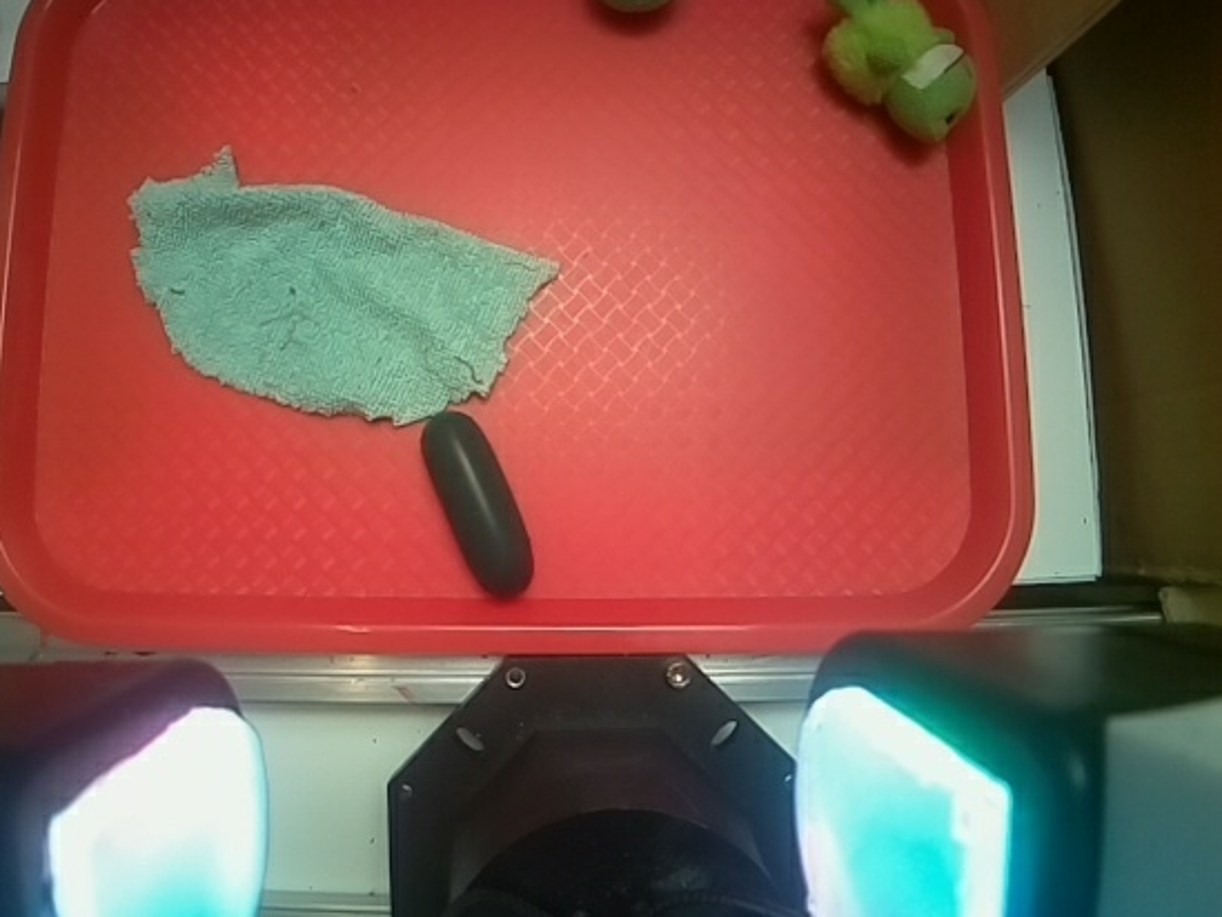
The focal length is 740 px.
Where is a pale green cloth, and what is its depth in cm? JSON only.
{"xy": [321, 301], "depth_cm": 29.1}
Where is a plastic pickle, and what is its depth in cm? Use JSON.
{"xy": [479, 506], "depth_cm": 26.8}
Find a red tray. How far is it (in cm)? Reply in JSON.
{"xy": [50, 559], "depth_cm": 28.5}
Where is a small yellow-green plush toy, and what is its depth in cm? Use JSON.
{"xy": [898, 52], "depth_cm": 27.8}
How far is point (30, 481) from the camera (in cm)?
28.7
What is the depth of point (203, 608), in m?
0.277
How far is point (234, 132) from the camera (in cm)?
30.0
